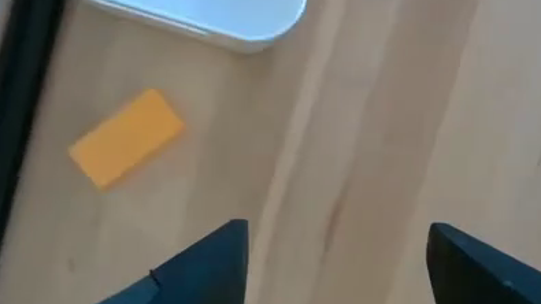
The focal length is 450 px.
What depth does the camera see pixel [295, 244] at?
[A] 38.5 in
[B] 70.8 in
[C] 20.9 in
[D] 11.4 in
[D]
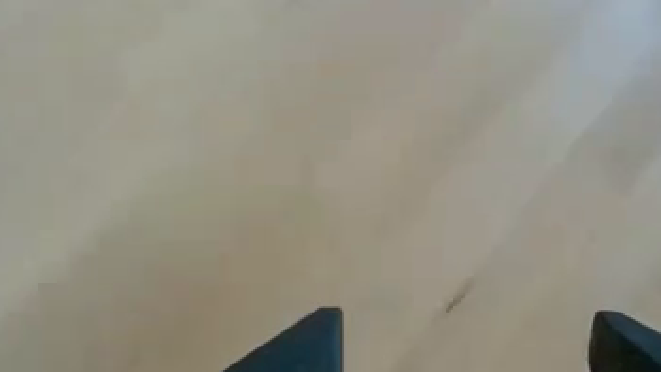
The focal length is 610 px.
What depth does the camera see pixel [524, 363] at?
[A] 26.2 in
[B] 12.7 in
[B]
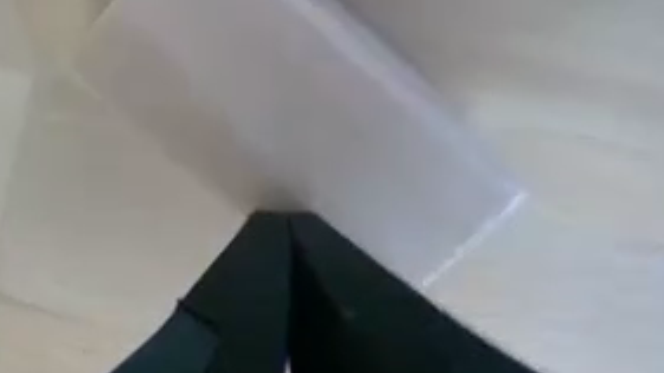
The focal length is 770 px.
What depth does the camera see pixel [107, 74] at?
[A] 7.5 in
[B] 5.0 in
[B]
